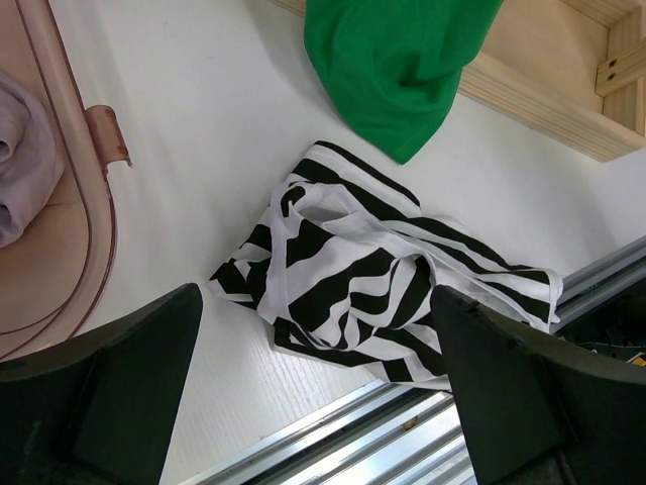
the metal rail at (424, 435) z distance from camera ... 37.8 centimeters
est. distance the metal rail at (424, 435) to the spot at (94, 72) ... 45.7 centimeters
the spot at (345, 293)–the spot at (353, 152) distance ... 22.9 centimeters
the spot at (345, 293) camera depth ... 22.4 centimeters
